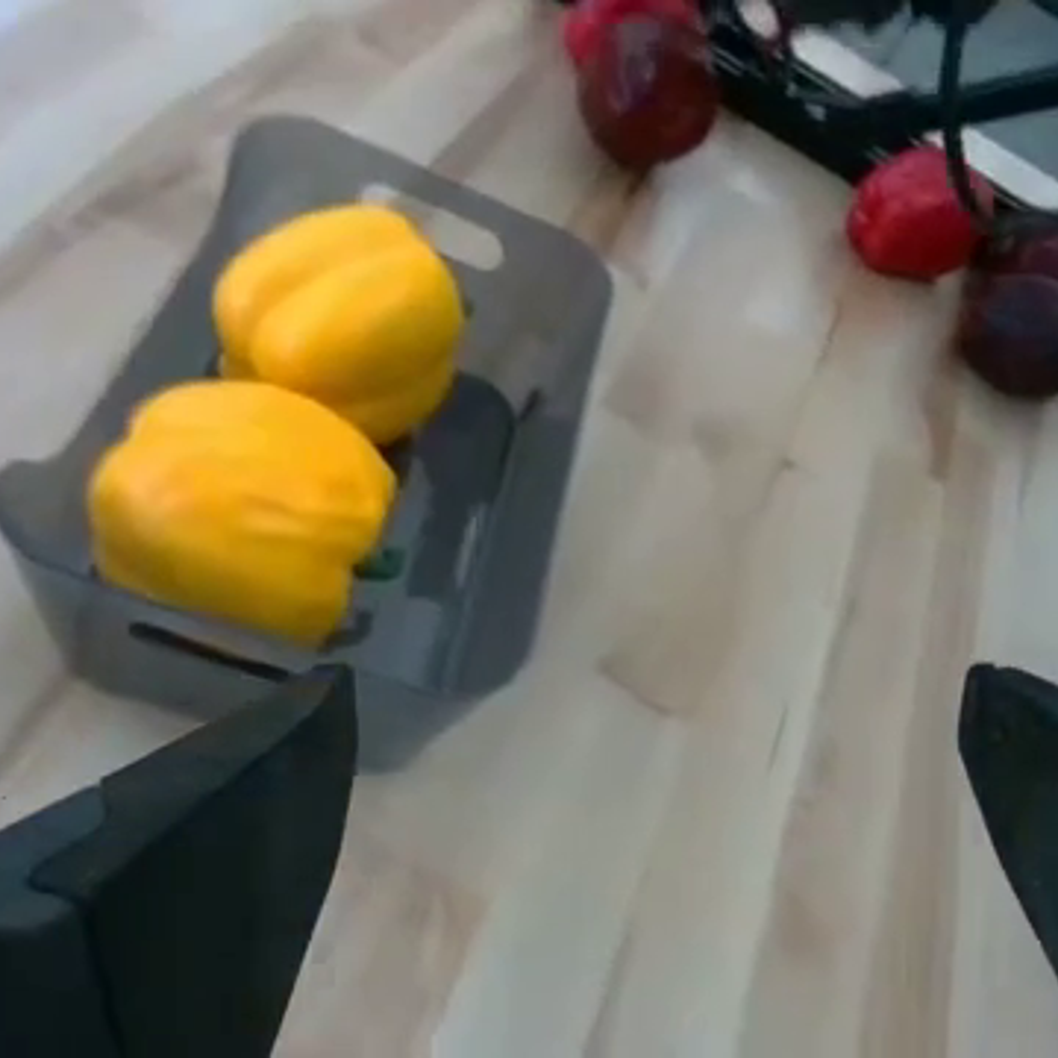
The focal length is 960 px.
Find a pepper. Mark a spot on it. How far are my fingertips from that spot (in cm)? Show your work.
Where the fingertips would meet: pixel (666, 705), depth ≈ 11.0 cm
Pepper: pixel (239, 486), depth ≈ 25.6 cm
Ahead = object depth - fingertip depth = 25.6 - 11.0 = 14.6 cm
Right of the fingertips ≈ -10.1 cm
Down from the fingertips ≈ -3.3 cm
Distance = √(ahead² + right² + down²) = √(14.6² + (-10.1)² + (-3.3)²) = 18.1 cm
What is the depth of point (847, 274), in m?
0.57
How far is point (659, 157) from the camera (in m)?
0.52
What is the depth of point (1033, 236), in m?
0.57
